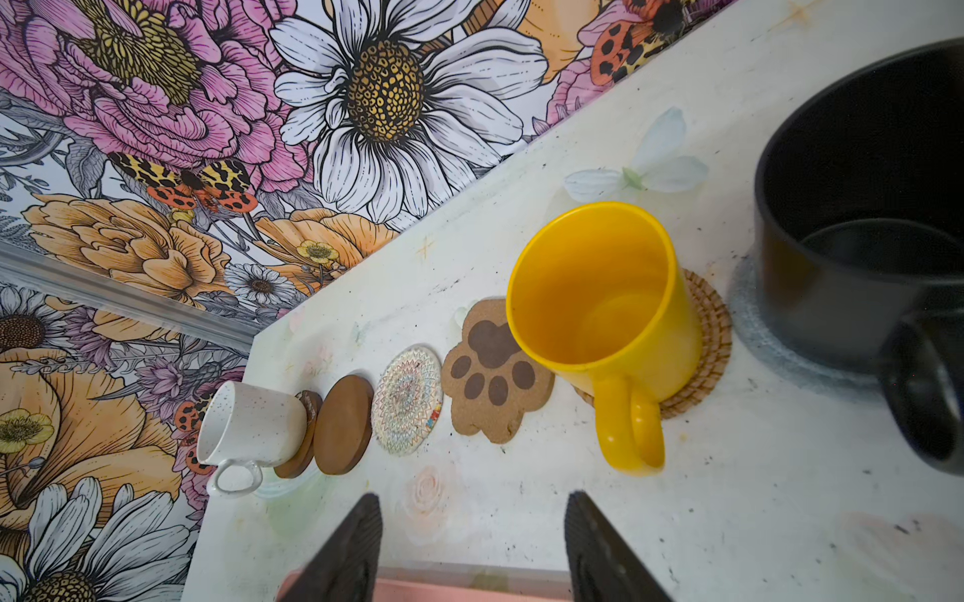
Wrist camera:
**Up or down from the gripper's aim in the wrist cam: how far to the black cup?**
up by 7.8 cm

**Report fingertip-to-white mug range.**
~39.6 cm

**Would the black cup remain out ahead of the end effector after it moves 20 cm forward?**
no

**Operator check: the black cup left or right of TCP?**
right

